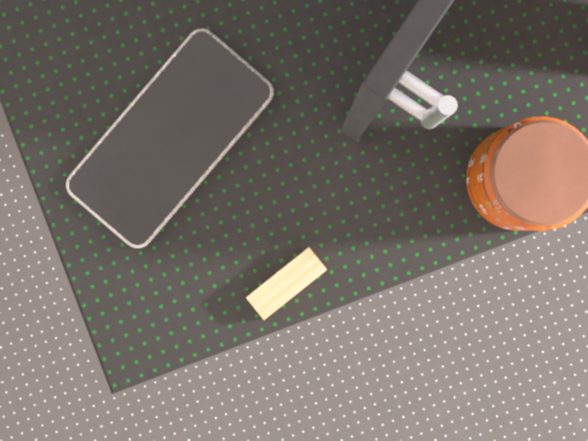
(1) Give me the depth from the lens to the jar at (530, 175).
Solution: about 1.23 metres
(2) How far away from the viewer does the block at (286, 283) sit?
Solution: about 1.36 metres
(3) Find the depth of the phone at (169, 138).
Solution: about 1.37 metres
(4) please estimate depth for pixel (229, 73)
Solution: about 1.37 metres
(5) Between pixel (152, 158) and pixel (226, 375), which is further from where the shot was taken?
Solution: pixel (226, 375)
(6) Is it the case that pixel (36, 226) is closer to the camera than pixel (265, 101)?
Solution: no
